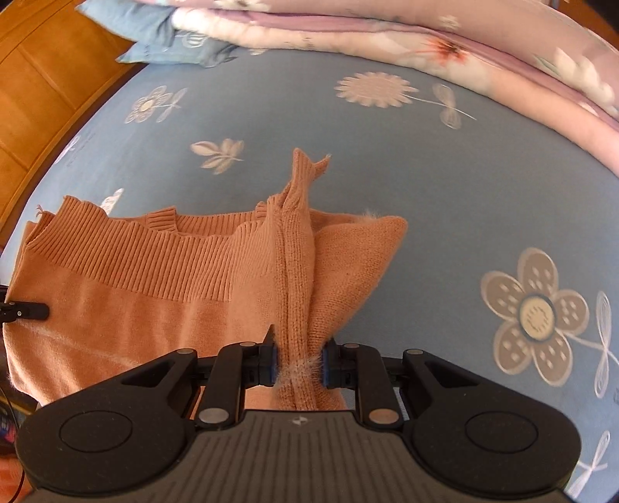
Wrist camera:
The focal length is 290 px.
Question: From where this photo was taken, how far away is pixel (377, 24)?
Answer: Approximately 40.3 cm.

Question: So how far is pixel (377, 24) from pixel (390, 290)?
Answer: It comes to 51.4 cm.

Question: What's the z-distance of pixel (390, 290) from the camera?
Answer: The depth is 31.0 cm.

